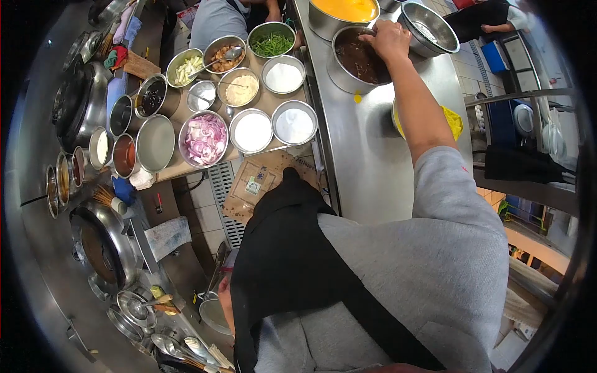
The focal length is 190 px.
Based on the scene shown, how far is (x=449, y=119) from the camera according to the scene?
46.3 cm

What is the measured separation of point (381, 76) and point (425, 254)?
1.578ft

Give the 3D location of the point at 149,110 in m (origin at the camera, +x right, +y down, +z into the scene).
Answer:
(-0.488, -0.253, 0.449)

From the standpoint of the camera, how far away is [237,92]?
1.624 ft

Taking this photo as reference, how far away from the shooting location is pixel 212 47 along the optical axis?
0.454m

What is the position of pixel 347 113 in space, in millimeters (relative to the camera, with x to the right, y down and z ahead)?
(133, -203, 487)

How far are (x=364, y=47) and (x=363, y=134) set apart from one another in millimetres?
268

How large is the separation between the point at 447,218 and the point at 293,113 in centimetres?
47.4

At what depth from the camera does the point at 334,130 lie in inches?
19.39

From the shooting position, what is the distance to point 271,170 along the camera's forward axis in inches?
52.00

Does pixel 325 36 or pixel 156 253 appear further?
pixel 156 253

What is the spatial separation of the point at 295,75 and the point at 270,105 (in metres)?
0.122

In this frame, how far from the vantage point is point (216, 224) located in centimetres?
136.2

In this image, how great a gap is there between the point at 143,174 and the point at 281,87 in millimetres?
538

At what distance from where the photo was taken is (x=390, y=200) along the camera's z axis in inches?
20.20

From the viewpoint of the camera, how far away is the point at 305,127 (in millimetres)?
533

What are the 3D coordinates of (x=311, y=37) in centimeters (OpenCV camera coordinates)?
(3.8, -43.8, 43.5)

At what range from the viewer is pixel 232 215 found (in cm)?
135.5

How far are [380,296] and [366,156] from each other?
1.361 ft

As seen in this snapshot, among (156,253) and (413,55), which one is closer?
(413,55)
